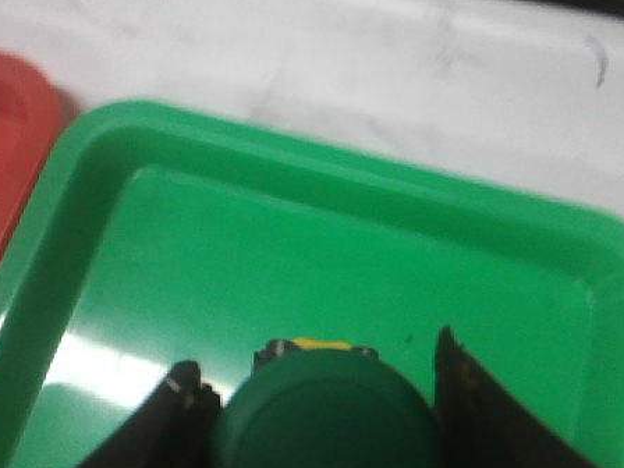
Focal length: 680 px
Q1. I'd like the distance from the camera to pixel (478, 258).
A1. It's about 298 millimeters away.

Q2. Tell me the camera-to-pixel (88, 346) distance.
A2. 291 millimeters.

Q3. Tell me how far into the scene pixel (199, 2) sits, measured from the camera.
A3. Close to 343 millimeters.

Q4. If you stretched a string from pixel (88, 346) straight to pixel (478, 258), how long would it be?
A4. Straight line: 170 millimeters.

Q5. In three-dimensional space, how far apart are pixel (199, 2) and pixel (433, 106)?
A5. Around 129 millimeters, point to point.

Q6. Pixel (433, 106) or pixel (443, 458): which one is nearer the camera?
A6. pixel (443, 458)

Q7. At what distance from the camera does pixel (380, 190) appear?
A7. Somewhere near 280 millimeters.

